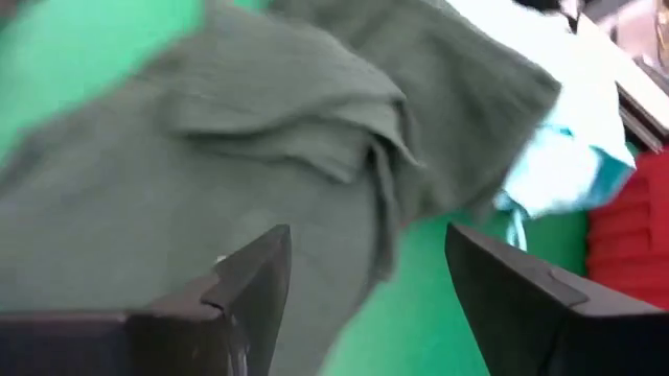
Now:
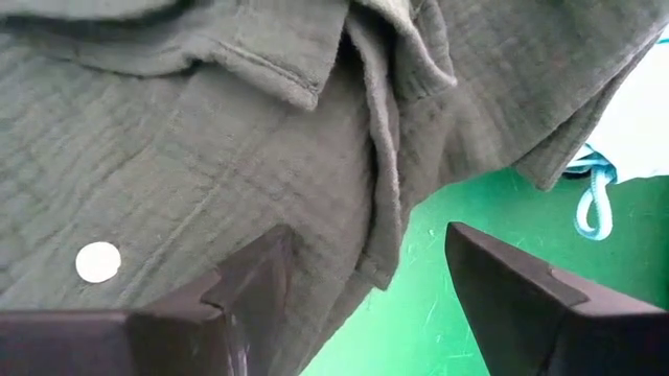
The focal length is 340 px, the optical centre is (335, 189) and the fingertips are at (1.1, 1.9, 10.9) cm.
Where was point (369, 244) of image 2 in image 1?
[379, 257]
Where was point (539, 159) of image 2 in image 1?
[477, 202]
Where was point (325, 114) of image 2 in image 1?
[354, 184]
